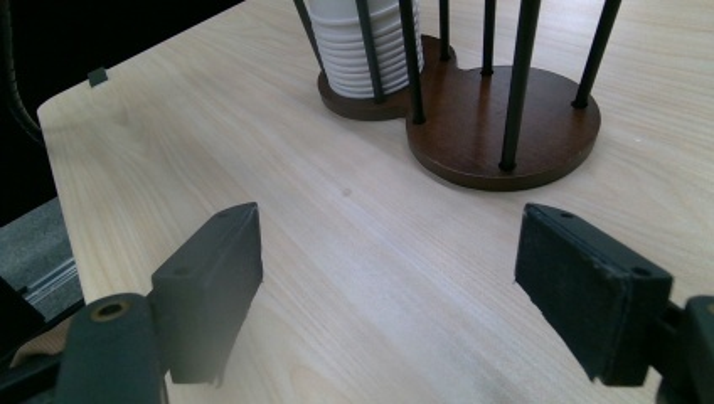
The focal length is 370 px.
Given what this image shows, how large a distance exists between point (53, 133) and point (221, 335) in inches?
16.10

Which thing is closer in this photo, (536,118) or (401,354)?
(401,354)

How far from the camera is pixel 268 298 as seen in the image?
0.180m

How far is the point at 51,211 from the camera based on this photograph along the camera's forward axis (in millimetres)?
1433

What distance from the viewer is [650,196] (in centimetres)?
17.2

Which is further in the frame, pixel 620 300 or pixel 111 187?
pixel 111 187

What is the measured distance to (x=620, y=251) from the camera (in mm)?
71

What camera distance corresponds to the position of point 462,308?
0.155 meters

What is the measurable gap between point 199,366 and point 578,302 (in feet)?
0.251

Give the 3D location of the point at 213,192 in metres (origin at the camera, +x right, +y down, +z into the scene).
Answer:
(-0.095, -0.006, 0.243)

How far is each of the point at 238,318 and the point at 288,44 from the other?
1.146ft

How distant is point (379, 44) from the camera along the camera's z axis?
0.227 metres

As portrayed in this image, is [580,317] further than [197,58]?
No

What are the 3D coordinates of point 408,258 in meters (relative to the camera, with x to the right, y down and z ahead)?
(0.025, 0.028, 0.178)

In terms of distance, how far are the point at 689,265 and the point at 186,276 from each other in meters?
0.185

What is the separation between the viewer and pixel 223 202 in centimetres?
23.4

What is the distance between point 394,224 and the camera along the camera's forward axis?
0.193 metres
